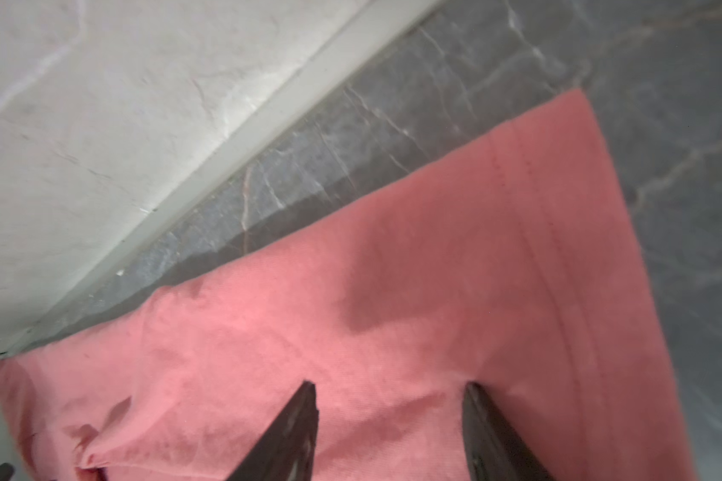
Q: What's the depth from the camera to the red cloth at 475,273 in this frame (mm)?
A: 88 mm.
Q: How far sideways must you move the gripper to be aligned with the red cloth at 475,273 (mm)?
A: 27 mm right, approximately.
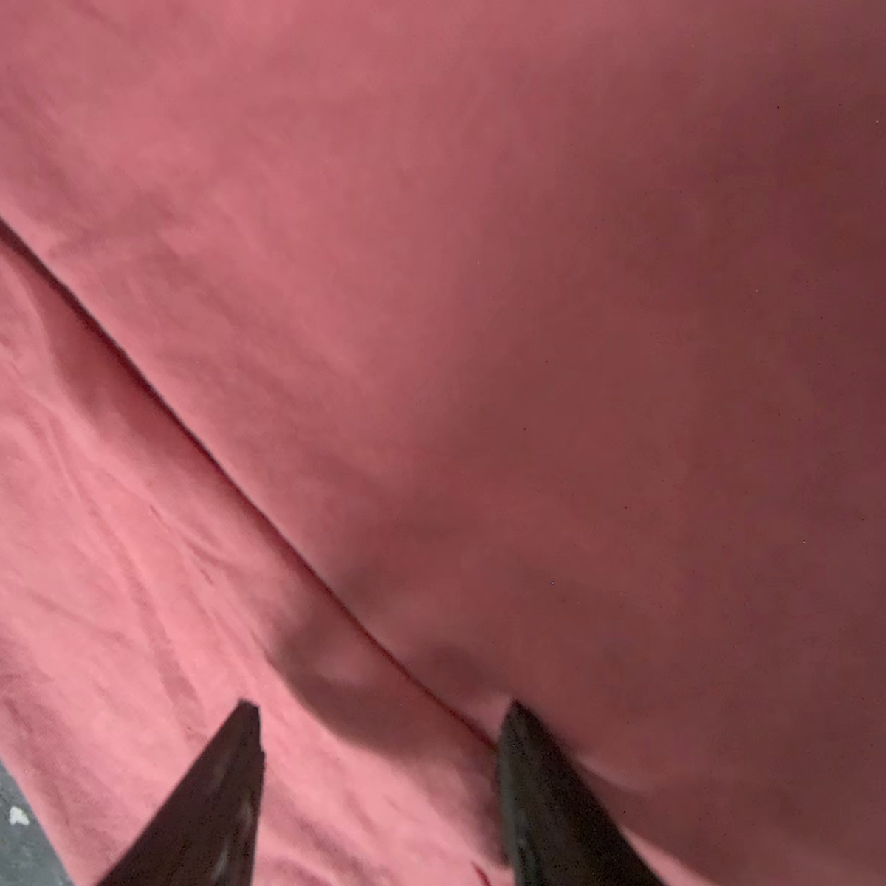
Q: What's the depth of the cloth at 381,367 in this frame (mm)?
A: 82 mm.
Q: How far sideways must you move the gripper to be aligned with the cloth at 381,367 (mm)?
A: 1 mm right, approximately.
